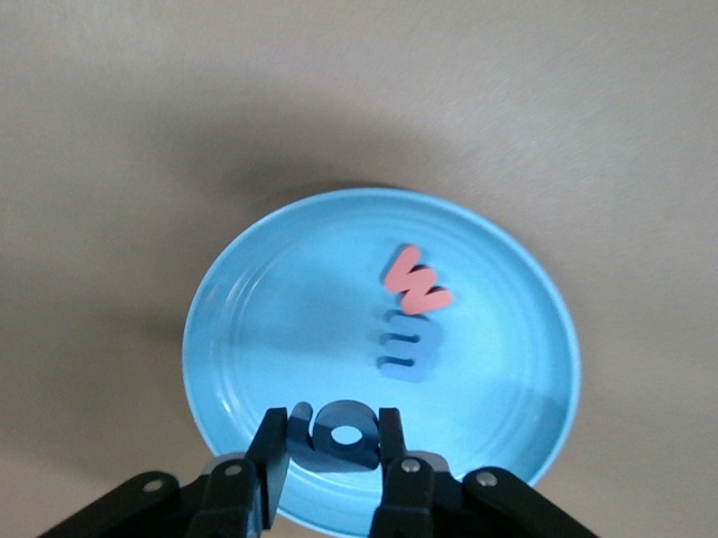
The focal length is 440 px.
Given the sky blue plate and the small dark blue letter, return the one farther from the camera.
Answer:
sky blue plate
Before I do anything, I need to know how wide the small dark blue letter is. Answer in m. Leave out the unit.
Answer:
0.030
